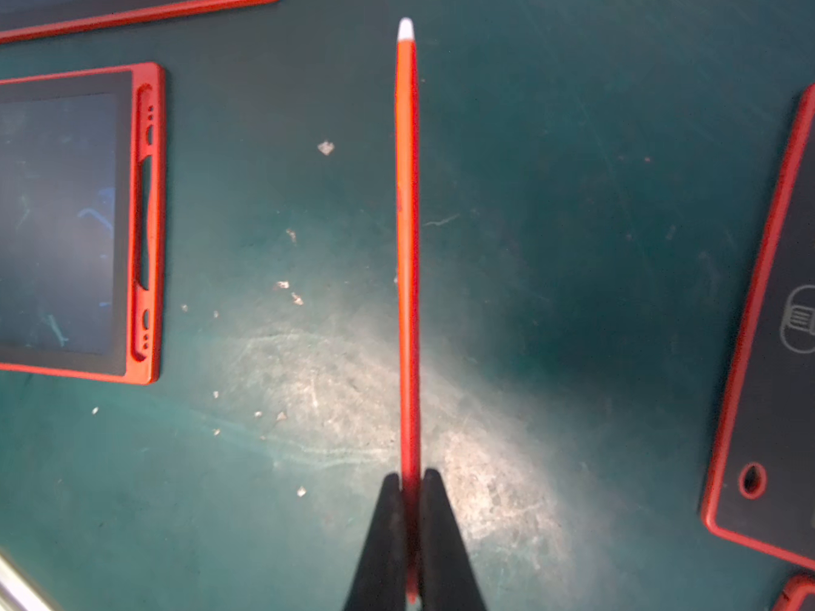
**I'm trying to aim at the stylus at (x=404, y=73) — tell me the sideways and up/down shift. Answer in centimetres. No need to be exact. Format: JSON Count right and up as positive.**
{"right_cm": 0, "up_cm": 8}

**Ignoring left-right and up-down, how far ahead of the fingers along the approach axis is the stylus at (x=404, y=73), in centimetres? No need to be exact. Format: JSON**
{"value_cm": 4}

